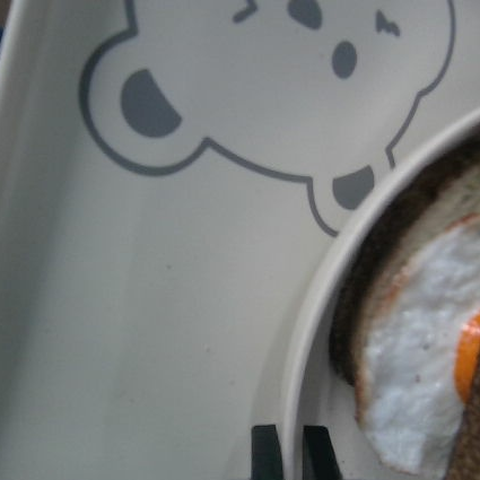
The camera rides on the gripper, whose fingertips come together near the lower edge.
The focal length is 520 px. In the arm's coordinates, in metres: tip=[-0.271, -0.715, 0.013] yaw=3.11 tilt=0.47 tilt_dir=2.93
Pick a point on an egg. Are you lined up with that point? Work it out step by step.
Egg: at (422, 341)
Spot straight below the gripper: (263, 435)
Error right in the picture ≈ 0.043 m
Error up in the picture ≈ 0.033 m
Picture right, in the arm's axes = (cos(yaw), sin(yaw)) = (cos(3.11), sin(3.11)) = (-1.000, 0.032)
Picture up, in the arm's axes = (-sin(yaw), cos(yaw)) = (-0.032, -1.000)
Move = error right × picture right + error up × picture up = 0.043 × (-1.000, 0.032) + 0.033 × (-0.032, -1.000) = (-0.044, -0.032) m
New position = tip + move = (-0.271, -0.715) + (-0.044, -0.032) = (-0.315, -0.747) m
Length of the move = √((-0.044)² + (-0.032)²) = 0.054 m
Lined up (within 0.02 m)? 0.054 ≥ 0.02, so no
